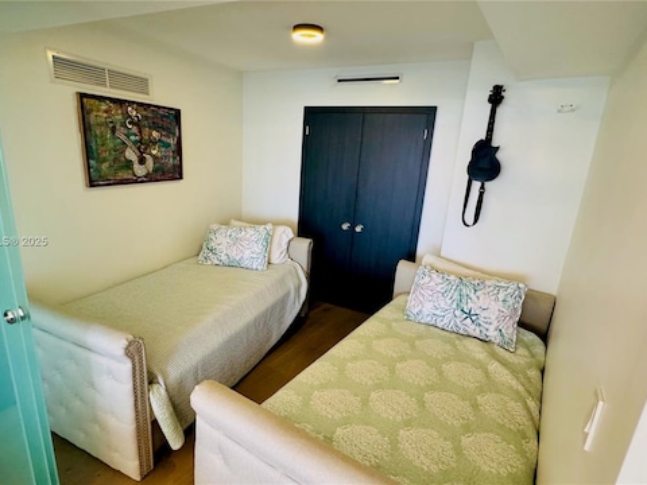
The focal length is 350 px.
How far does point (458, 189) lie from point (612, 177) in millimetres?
1113

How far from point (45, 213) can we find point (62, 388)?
1.00m

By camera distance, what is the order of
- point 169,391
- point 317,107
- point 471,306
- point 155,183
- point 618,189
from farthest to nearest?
1. point 317,107
2. point 155,183
3. point 471,306
4. point 169,391
5. point 618,189

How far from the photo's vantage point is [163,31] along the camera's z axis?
214 centimetres

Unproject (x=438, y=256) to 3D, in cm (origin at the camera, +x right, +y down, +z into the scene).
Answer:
(79, 10, 247)

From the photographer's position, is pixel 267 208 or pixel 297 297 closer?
pixel 297 297

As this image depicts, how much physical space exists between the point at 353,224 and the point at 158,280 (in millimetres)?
1679

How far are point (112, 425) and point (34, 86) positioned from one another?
177 cm

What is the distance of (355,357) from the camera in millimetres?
1727

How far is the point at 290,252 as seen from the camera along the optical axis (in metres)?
3.02

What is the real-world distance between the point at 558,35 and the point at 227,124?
8.39 feet

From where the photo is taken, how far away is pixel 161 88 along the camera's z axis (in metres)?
2.46

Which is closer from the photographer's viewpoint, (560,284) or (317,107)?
(560,284)

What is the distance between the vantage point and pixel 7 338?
1.05 m

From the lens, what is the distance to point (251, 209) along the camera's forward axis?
3544 mm

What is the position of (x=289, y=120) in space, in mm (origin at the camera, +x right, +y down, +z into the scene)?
(-323, -1118, 3188)

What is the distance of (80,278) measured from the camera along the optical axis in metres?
2.17

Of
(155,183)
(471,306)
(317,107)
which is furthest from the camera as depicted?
(317,107)

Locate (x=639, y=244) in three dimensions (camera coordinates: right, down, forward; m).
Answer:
(0.66, 0.00, 0.77)

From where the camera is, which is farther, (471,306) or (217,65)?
(217,65)

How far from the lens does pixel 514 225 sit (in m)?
2.24

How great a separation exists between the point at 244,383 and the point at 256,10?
2.17 meters

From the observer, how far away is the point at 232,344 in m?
2.06
